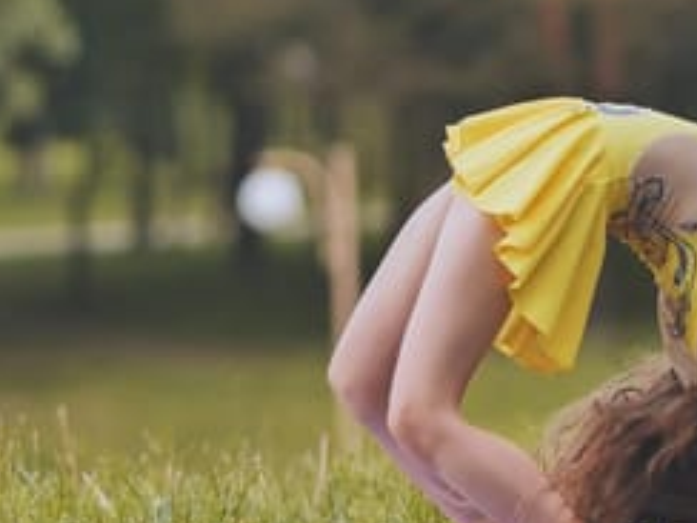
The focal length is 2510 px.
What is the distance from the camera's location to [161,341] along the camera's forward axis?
1499 inches

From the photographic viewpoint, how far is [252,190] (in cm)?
1761

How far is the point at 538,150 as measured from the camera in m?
4.95

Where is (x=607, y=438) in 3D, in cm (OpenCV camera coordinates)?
(51, 35, 496)

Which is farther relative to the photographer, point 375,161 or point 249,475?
point 375,161

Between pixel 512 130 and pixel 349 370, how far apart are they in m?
0.60

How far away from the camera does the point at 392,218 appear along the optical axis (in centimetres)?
3654

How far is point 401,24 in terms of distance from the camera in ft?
107

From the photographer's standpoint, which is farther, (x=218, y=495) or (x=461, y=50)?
(x=461, y=50)

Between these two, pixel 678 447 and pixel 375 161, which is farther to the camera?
pixel 375 161

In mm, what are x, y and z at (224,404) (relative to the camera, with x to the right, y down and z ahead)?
(-1479, 1707, 30361)

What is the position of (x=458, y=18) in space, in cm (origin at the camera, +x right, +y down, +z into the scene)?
(142, -315, 3258)

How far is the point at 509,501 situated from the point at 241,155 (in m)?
35.9

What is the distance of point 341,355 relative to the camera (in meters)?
5.19

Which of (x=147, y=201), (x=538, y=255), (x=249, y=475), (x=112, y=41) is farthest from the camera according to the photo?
(x=147, y=201)

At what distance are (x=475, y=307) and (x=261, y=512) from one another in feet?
2.72

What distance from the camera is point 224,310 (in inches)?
1604

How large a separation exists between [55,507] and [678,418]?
1.29 metres

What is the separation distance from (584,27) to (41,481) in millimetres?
27641

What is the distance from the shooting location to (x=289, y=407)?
29.2 metres

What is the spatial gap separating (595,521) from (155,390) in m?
28.0

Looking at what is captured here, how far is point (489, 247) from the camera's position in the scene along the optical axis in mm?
4878

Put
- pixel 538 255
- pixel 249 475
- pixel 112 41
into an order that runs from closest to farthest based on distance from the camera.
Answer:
pixel 538 255, pixel 249 475, pixel 112 41
